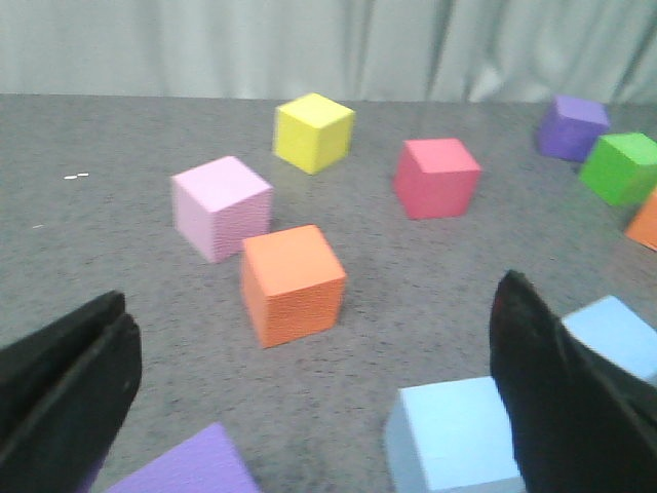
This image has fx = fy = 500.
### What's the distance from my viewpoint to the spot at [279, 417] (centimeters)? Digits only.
34.0

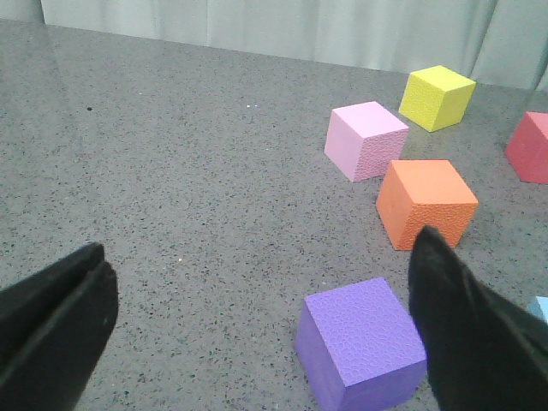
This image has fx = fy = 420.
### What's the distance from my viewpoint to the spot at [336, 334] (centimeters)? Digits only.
25.4

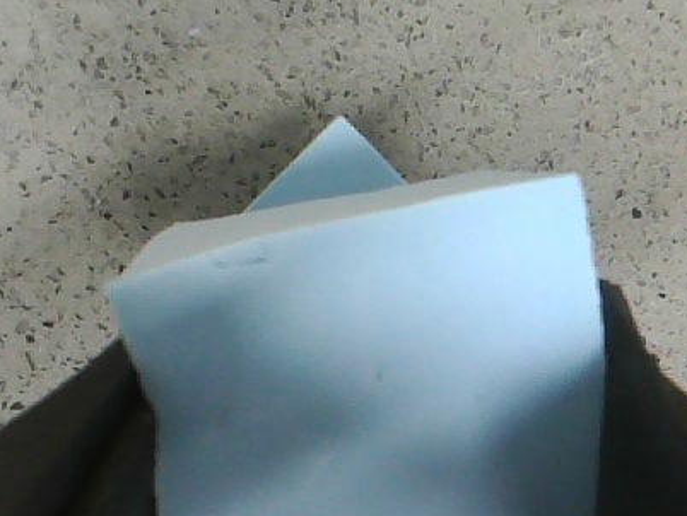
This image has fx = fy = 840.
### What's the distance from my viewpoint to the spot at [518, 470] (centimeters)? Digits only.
10.8

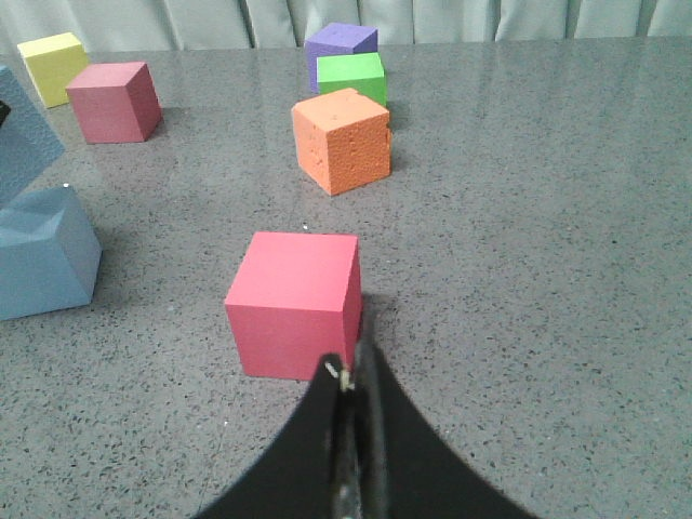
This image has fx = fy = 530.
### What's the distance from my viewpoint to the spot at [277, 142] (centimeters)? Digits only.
52.6

